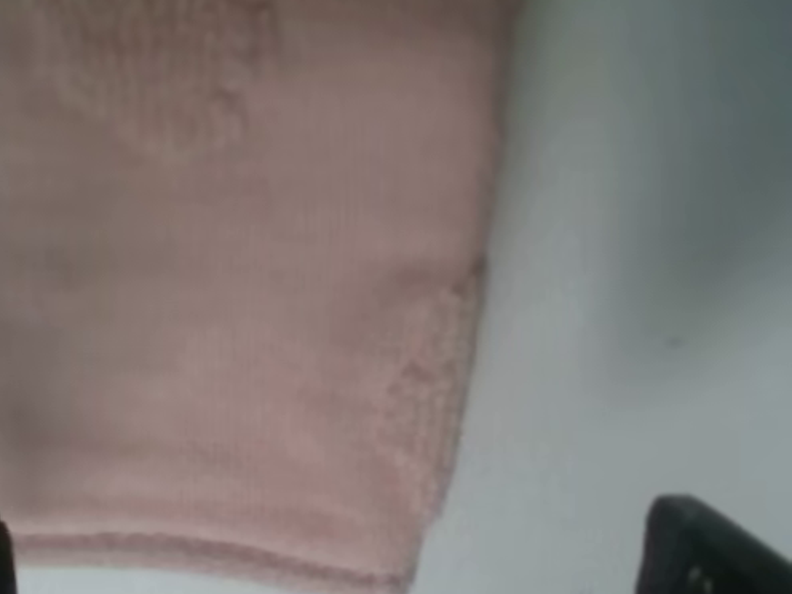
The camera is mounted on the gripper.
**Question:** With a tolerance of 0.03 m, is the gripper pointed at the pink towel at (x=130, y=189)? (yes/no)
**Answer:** No.

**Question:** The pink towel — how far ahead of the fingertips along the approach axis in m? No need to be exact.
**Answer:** I'd say 0.02 m.

